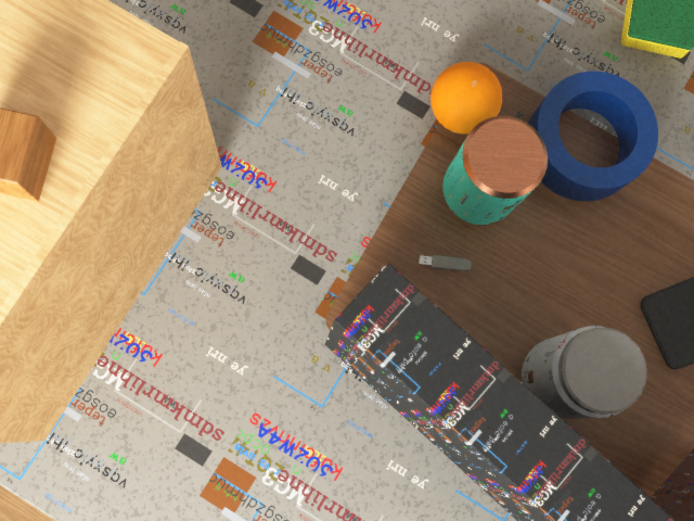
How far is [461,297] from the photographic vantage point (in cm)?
83.8

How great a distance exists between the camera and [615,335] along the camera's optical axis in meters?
0.71

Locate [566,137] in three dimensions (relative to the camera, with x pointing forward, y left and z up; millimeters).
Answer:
(874, -219, 123)

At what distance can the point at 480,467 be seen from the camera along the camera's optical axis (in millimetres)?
681

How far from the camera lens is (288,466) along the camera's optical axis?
801mm

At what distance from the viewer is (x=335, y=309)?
829mm

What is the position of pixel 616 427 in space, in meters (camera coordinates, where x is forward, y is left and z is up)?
(0.825, -0.253, -0.156)

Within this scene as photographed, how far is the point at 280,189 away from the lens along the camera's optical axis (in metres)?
0.85

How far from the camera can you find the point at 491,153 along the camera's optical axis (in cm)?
75.1

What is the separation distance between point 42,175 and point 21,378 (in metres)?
0.17

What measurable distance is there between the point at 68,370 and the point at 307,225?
0.839 ft

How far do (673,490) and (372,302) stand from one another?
0.36 metres

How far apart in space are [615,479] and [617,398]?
0.10 meters

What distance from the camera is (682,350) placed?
83.3 cm

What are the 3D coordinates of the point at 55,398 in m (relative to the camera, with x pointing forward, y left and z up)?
(0.748, 0.248, -0.118)

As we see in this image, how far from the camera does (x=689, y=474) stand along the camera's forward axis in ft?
2.57
